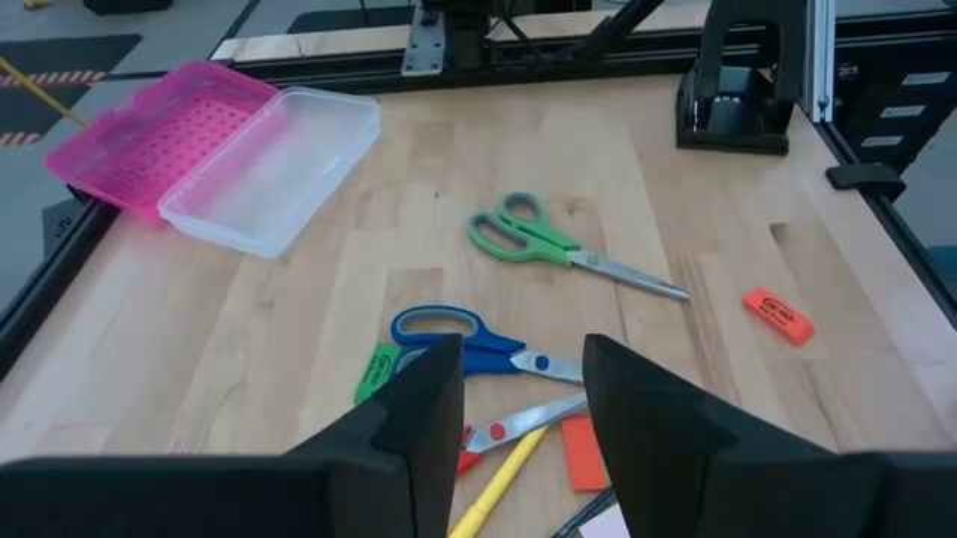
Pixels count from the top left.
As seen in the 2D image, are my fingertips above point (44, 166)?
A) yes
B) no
B)
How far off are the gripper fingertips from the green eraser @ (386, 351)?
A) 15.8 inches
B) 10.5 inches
B)
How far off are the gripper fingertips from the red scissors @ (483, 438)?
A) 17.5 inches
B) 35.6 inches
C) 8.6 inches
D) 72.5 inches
C)
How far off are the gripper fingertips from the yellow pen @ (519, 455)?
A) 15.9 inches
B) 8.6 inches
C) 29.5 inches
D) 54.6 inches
B)
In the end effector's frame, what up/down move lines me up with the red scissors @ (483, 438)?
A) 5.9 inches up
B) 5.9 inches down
B)
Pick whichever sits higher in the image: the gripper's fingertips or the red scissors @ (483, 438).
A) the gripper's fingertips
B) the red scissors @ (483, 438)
A)
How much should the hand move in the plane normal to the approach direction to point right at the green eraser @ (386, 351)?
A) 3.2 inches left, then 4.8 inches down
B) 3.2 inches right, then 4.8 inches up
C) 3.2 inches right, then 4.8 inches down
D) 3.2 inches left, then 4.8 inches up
A)
